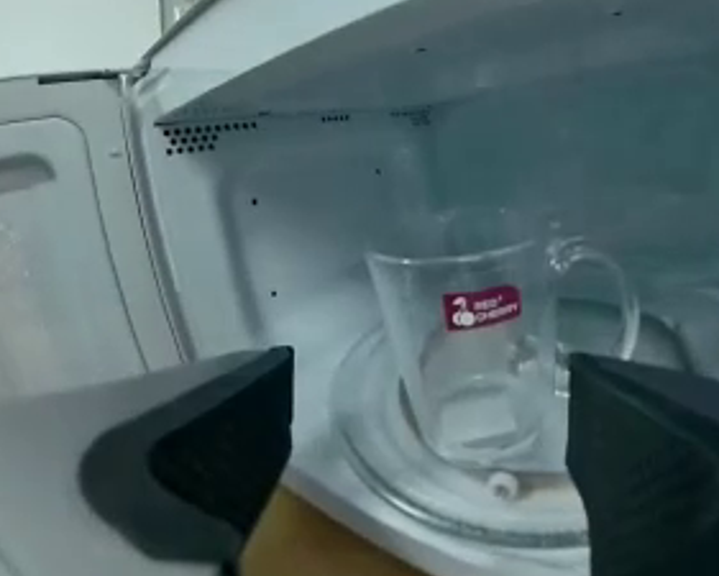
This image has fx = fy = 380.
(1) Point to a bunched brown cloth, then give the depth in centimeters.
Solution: Can't see any bunched brown cloth.
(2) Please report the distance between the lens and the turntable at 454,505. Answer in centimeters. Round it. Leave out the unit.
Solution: 16
